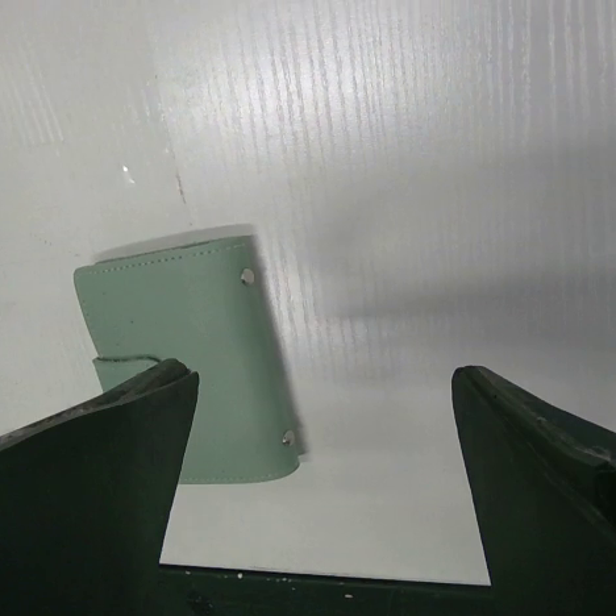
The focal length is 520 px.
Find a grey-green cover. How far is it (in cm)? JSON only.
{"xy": [180, 303], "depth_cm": 20.1}
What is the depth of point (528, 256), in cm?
18.5
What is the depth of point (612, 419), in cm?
19.7
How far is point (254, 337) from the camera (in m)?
0.204
